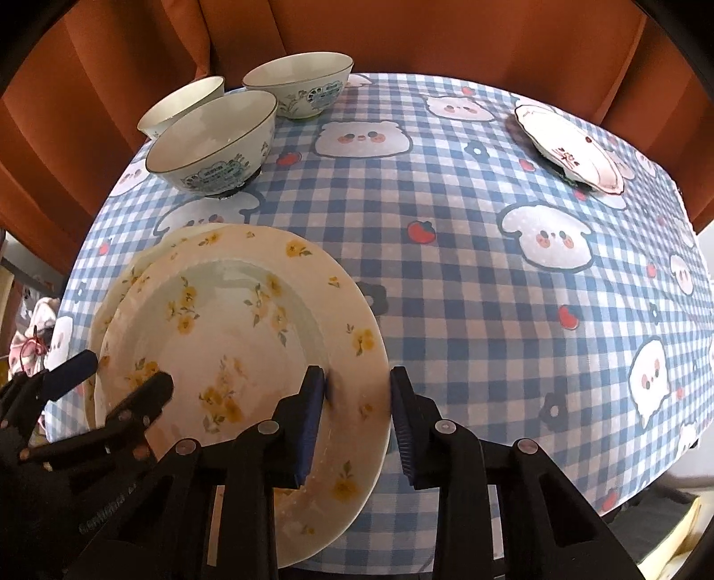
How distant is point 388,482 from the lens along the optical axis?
141mm

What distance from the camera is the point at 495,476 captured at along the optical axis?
0.199 feet

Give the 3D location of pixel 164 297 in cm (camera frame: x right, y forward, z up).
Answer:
(-11.1, 13.3, 0.5)

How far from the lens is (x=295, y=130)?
0.861ft

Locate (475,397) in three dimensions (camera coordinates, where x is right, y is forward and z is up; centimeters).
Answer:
(7.7, 15.8, -5.9)

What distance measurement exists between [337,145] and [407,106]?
12.9 centimetres

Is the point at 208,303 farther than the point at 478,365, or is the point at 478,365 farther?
the point at 478,365

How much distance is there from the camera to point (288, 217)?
21.3 centimetres

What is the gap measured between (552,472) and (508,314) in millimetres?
145

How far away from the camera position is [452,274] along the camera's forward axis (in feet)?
0.622

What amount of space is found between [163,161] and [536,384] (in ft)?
1.158

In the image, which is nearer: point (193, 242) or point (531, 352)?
point (193, 242)

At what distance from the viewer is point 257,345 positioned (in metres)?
0.133

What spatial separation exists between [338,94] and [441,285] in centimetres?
23.9

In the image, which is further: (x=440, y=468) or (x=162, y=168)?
(x=162, y=168)

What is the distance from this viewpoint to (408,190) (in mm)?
220

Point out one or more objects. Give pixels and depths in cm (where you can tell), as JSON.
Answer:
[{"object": "blue checked tablecloth", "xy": [447, 267], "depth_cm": 19.2}, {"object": "small pink-patterned plate", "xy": [571, 147]}, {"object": "top plate", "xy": [232, 339], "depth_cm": 13.6}]

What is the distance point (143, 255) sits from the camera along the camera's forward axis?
16.3 cm
